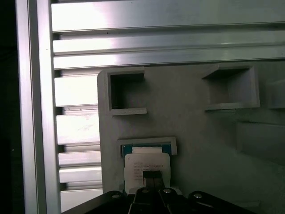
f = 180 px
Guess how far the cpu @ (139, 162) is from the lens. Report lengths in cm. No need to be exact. 16cm
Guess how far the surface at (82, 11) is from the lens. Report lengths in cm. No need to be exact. 19cm
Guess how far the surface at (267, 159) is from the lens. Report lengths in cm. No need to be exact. 15cm
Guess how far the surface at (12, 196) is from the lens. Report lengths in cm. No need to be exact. 102cm
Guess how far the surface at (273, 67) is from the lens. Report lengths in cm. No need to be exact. 19cm
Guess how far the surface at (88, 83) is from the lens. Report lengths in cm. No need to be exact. 19cm
